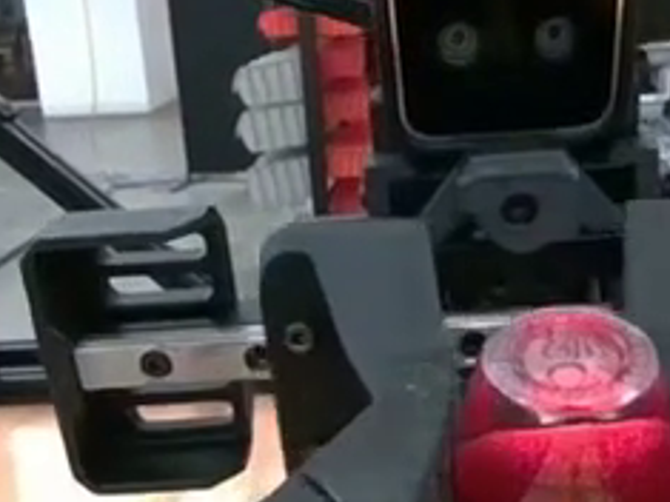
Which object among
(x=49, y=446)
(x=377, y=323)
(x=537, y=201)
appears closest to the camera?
(x=377, y=323)

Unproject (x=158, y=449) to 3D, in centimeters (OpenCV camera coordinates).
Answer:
(-3.5, 4.0, 19.5)

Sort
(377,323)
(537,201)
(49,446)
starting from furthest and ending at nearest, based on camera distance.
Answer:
(49,446) → (537,201) → (377,323)

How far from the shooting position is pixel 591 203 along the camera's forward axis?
0.564 feet

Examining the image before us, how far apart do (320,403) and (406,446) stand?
0.257ft

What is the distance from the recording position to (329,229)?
15.6cm

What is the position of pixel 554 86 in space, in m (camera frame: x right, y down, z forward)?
(0.044, -0.033, 0.179)

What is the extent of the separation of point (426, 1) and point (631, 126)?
52 millimetres

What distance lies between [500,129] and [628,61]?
0.029m

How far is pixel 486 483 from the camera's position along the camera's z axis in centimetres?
8.7

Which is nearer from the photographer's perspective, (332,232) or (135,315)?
(332,232)

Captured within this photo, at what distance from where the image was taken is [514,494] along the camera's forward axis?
0.281ft

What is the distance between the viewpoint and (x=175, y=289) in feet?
0.621

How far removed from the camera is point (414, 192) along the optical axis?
0.607 ft

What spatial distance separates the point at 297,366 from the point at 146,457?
5.4 centimetres

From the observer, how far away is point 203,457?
194mm

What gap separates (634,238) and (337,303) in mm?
49

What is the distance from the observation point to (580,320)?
99 millimetres

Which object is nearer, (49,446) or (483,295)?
(483,295)

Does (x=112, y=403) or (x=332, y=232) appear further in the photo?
(x=112, y=403)

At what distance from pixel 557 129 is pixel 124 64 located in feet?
17.385

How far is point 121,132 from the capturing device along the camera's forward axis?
16.732 feet

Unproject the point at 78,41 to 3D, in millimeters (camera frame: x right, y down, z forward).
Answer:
(-1367, -1141, 5228)
